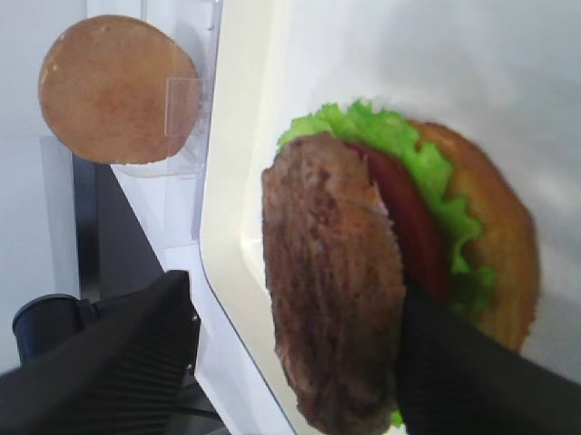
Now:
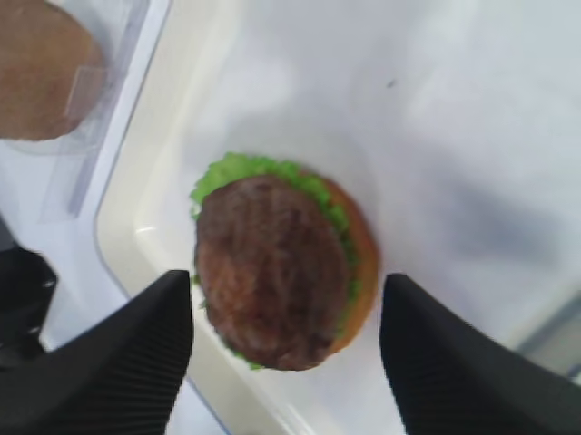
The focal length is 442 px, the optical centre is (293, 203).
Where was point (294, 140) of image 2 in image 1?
[376, 83]
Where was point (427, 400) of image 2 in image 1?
on the gripper
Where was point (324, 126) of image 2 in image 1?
[410, 46]
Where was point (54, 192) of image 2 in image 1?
[181, 220]
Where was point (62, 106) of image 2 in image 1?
[161, 124]
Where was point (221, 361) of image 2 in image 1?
hidden
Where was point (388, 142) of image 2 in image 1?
[509, 30]
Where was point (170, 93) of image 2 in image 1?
[245, 78]
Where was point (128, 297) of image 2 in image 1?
[230, 321]
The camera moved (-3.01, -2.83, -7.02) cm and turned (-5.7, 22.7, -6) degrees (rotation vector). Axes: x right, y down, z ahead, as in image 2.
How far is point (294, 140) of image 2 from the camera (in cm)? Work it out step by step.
Match in image 1: (376, 83)
Lens distortion: small
Without the rotation = (376, 83) rotated by (5.7, -22.7, 6) degrees = (214, 34)
Disparity in y = 34 - 140 = -106 px
Pixels from centre = 34 - 203 = -169 px
Depth = (focal length * move down - pixels from centre * move ahead) / disparity = (442 * (-2.83) - (-169) * (-7.02)) / (-106) = (-1250.86 - 1186.38) / (-106) = -2437.24 / (-106) = 23.0 cm
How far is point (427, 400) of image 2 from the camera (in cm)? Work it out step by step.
Match in image 1: it moves with the camera, so can't triangulate
Depth by eye: about 9.0 cm
